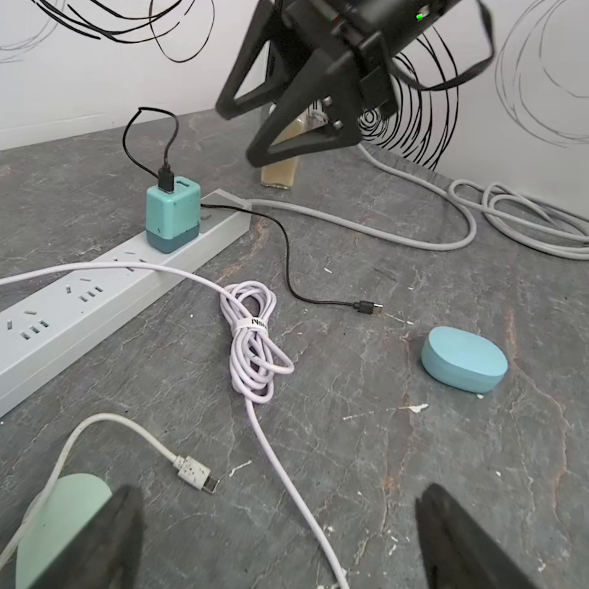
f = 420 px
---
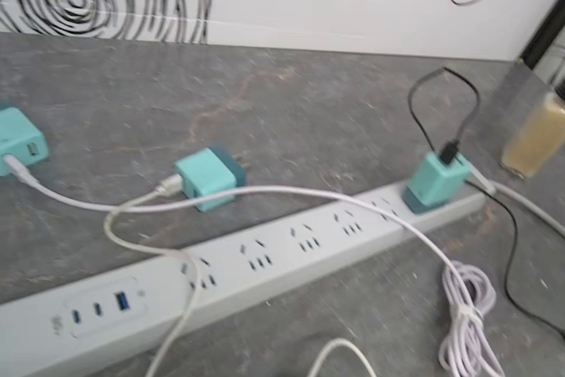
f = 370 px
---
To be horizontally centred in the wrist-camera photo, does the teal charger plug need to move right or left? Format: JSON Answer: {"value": "left"}
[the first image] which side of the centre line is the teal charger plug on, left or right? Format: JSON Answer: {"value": "left"}
